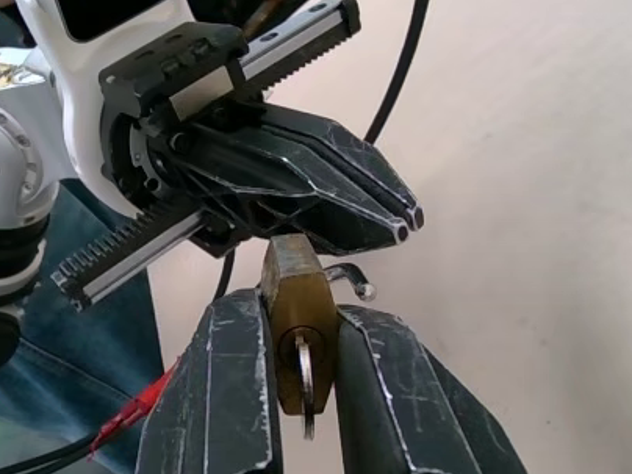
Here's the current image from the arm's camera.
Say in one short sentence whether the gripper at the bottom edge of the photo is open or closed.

It is closed on the object between its fingers.

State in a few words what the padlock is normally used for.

Locking things securely

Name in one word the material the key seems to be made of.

Metal

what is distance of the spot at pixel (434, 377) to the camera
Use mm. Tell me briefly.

The distance between the lens and the spot at pixel (434, 377) is 73 mm.

